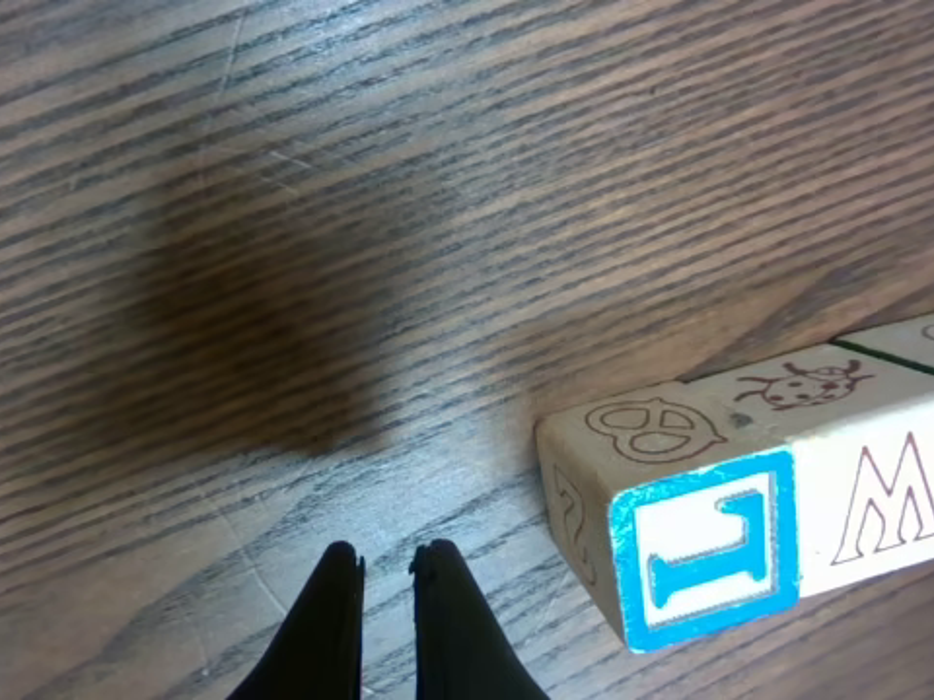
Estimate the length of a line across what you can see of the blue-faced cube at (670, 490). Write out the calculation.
True size ≈ 4.1 cm
Endpoints: (641, 390), (712, 630)
Size in pixels = sqrt((712 - 641)^2 + (630 - 390)^2) = 250 px
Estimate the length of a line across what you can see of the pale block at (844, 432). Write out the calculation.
True size ≈ 4.0 cm
Endpoints: (818, 347), (887, 570)
Size in pixels = sqrt((887 - 818)^2 + (570 - 347)^2) = 233 px
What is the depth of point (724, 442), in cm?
9.7
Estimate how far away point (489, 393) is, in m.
0.12
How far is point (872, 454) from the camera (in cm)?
9.5
